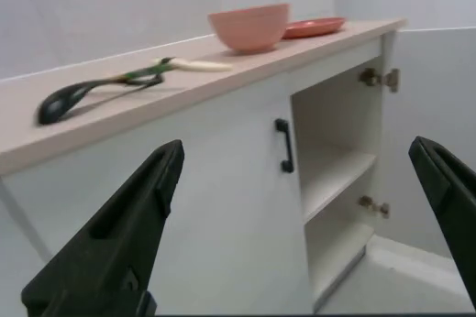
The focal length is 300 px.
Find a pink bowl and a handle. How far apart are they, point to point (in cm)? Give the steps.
Pink bowl: pixel (249, 28), depth ≈ 50.3 cm
Handle: pixel (282, 125), depth ≈ 51.6 cm
Gap across the image ≈ 16.9 cm
Depth gap = 51.6 − 50.3 = 1.3 cm
Total distance = √(gap across the image² + depth gap²) = √(16.9² + 1.3²) = 16.9 cm
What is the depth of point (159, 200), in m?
0.108
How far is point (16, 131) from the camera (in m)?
0.315
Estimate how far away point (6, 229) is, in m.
0.288
